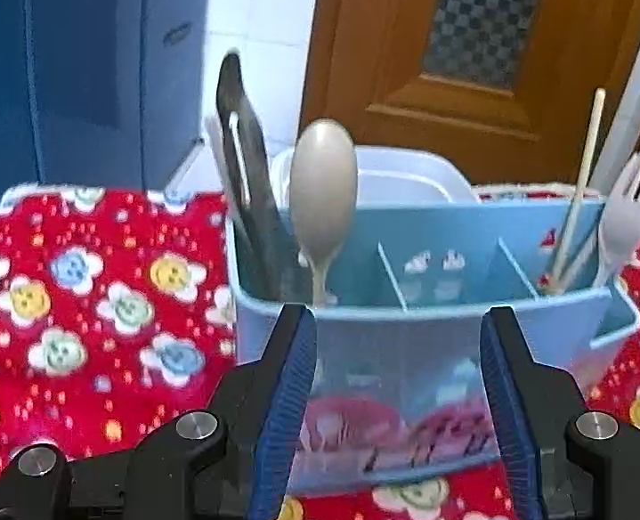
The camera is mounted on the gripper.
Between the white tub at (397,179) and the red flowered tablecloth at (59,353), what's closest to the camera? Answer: red flowered tablecloth
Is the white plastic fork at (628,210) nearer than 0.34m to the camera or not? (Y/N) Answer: Y
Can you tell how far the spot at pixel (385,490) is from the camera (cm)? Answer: 25.8
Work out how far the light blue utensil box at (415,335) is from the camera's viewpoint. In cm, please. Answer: 18.8
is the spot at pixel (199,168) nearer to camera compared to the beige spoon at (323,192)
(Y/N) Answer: N
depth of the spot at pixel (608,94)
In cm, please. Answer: 129.8
